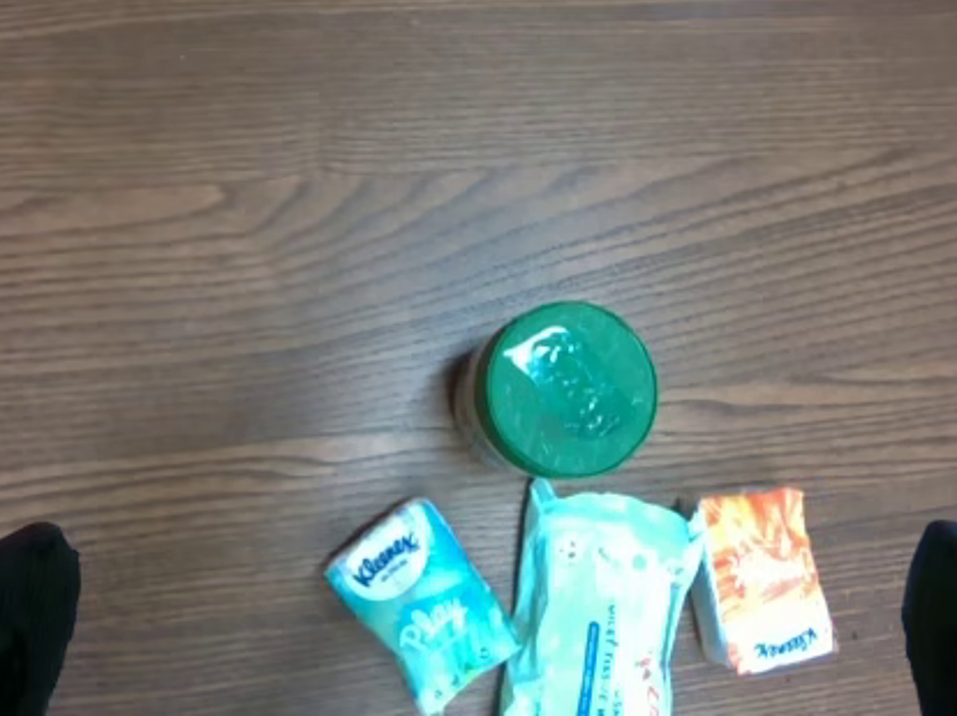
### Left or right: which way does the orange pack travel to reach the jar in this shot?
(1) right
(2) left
(2)

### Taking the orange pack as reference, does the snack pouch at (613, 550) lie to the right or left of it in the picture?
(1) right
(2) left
(2)

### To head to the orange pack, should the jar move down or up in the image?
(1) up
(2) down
(2)

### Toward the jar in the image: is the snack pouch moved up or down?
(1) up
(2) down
(1)

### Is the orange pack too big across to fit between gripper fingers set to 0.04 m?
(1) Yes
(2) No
(1)

